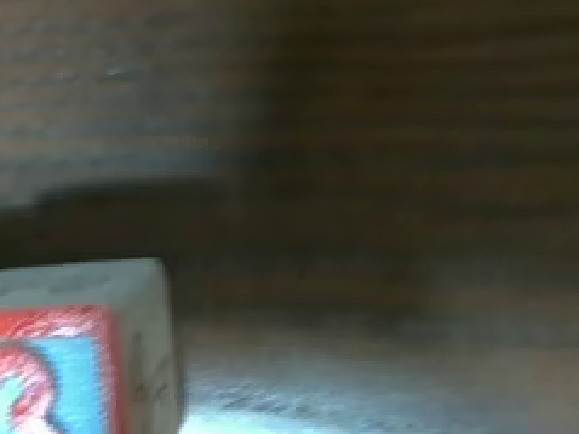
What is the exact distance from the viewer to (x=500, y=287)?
0.12m

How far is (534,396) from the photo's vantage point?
0.405ft

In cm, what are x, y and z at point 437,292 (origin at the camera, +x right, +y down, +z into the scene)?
(2.2, 1.1, 12.2)

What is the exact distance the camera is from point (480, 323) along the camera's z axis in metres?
0.12

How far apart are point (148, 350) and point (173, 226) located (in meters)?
0.02

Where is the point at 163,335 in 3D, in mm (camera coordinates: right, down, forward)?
(-19, 18, 118)

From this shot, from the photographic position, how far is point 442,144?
0.391 ft

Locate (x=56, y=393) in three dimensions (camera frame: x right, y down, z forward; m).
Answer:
(-0.029, 0.022, 0.095)

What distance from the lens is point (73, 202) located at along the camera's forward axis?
123 millimetres

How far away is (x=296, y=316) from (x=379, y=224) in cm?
1.9

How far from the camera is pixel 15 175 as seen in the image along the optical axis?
0.12 metres

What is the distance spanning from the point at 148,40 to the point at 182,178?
2.2 cm

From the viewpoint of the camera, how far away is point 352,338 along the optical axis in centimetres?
12.4

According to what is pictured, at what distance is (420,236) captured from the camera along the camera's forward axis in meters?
0.12

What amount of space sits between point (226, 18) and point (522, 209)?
0.172ft

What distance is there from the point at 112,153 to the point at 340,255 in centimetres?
3.9

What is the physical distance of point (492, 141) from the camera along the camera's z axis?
0.390 feet

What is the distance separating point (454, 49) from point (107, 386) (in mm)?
68
